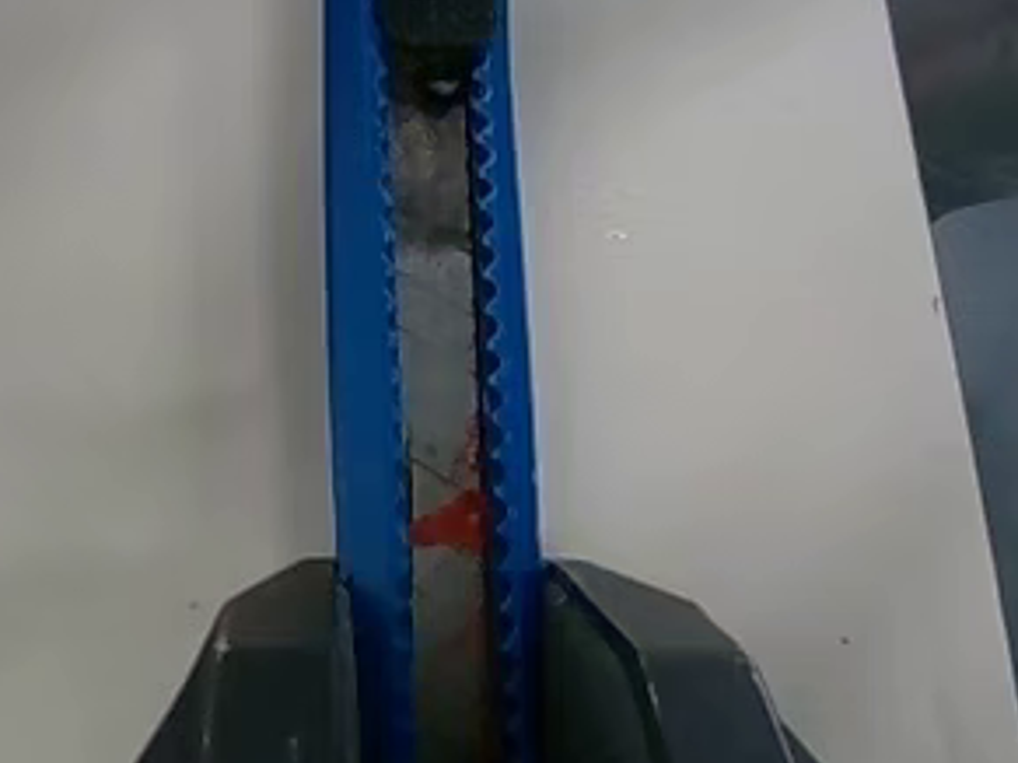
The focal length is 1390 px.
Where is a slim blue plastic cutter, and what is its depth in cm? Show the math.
Position in the image: (425, 428)
Edge pixels: (332, 401), (531, 393)
Apparent size = √((531 − 332)² + (401 − 393)²) = 199 px
Physical size ≈ 1.4 cm
Depth = focal length × physical size ÷ apparent size = 1390 × 1.4 ÷ 199 = 9.8 cm
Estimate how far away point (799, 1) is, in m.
0.129
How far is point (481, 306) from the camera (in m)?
0.102
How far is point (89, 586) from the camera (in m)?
0.103
